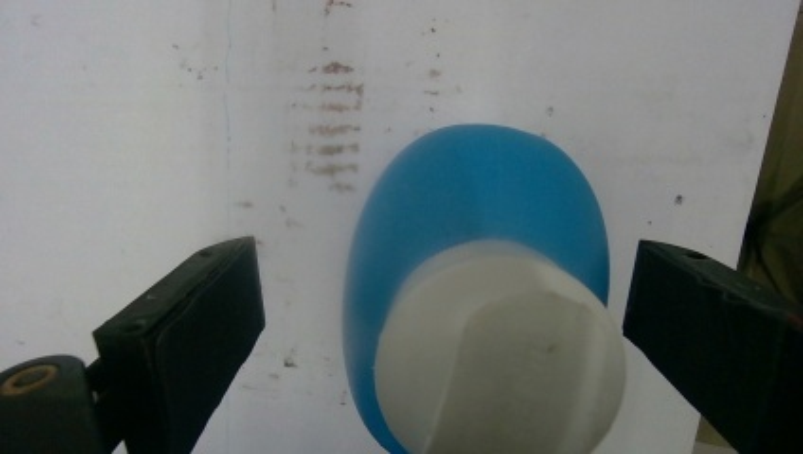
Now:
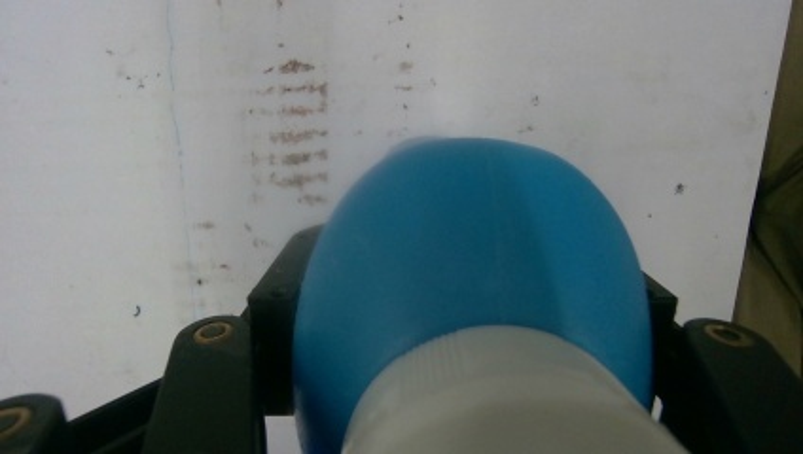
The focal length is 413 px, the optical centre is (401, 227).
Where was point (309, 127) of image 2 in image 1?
[345, 122]
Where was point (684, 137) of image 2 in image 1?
[686, 152]
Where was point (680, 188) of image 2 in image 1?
[680, 199]
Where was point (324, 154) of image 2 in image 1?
[356, 147]
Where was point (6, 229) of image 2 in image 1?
[73, 196]
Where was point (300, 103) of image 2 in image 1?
[338, 100]
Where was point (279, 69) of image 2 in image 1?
[322, 69]
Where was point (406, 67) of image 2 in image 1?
[435, 74]
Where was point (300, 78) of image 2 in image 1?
[340, 78]
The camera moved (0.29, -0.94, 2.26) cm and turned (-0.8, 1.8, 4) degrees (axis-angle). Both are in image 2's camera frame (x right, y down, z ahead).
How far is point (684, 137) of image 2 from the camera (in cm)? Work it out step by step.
Same point in image 1: (686, 152)
Lens distortion: small
Corrected for the turn = (686, 152) rotated by (0.8, -1.8, -4) degrees = (662, 129)
Disparity in x = 662 - 684 = -22 px
Pixels from centre = 662 - 401 = 261 px
Depth = (focal length × move right - pixels from centre × move ahead) / disparity = (413 × 0.29 - 261 × 2.26) / (-22) = (119.77 - 589.86) / (-22) = -470.09 / (-22) = 21.4 cm
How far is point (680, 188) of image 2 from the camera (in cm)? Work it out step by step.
Same point in image 1: (680, 199)
Lens distortion: small
Corrected for the turn = (680, 199) rotated by (0.8, -1.8, -4) degrees = (659, 175)
Disparity in x = 659 - 680 = -21 px
Pixels from centre = 659 - 401 = 258 px
Depth = (focal length × move right - pixels from centre × move ahead) / disparity = (413 × 0.29 - 258 × 2.26) / (-21) = (119.77 - 583.08) / (-21) = -463.31 / (-21) = 22.1 cm
